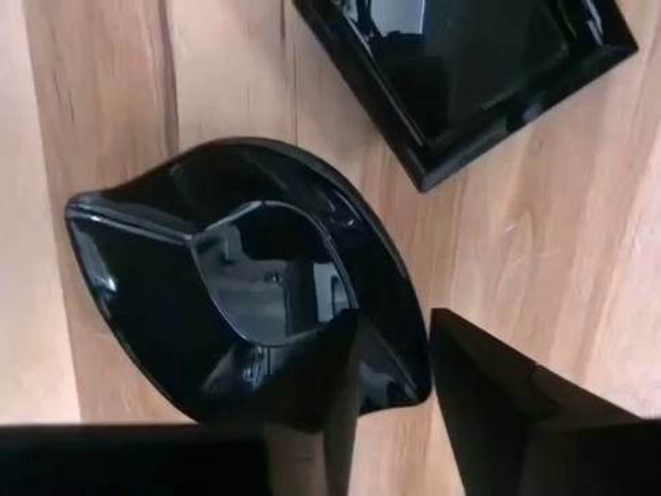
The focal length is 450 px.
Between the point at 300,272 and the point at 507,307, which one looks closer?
the point at 300,272

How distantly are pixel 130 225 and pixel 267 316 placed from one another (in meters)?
0.044

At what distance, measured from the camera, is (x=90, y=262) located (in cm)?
12.5

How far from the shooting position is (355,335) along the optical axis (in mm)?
90

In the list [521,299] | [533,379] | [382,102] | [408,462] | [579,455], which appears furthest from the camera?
[408,462]

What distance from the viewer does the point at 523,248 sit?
0.134m

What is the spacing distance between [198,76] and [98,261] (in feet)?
0.194

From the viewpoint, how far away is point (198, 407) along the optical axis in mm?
132

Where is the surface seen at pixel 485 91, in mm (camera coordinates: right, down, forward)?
(42, -42, 118)

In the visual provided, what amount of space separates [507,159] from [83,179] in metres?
0.131

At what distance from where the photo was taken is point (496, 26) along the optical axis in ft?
0.370

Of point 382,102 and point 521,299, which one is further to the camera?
point 521,299

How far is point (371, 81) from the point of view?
0.379 feet

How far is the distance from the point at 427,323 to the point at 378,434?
0.047 meters

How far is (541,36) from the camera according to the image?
11.1 centimetres

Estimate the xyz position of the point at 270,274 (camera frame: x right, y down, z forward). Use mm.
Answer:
(-16, 7, 122)

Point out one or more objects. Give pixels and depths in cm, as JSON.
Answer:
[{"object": "square plate", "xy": [462, 62], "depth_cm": 11.6}, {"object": "leaf-shaped plate", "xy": [226, 262], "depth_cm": 12.2}]

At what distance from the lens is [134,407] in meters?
0.167
